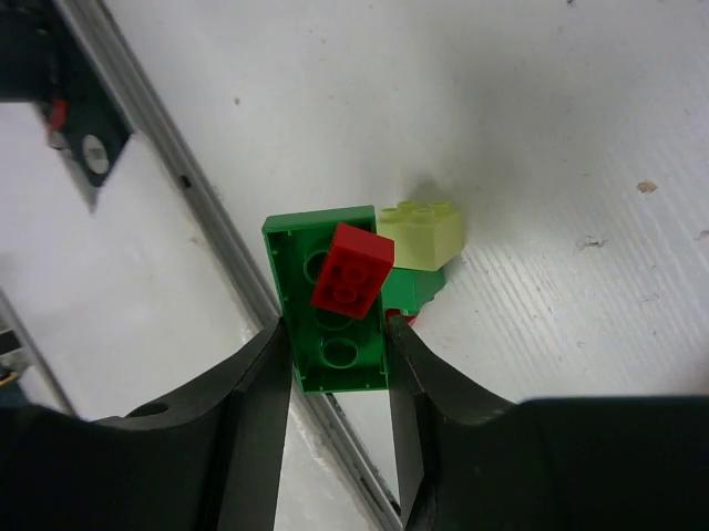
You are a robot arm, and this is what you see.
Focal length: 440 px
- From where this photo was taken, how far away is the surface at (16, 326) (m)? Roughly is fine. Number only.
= 0.64
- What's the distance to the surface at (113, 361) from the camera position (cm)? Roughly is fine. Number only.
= 48
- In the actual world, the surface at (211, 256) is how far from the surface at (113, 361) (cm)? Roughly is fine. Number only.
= 26
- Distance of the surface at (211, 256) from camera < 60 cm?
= yes
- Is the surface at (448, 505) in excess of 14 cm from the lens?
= no
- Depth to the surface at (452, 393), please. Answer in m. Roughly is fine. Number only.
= 0.08
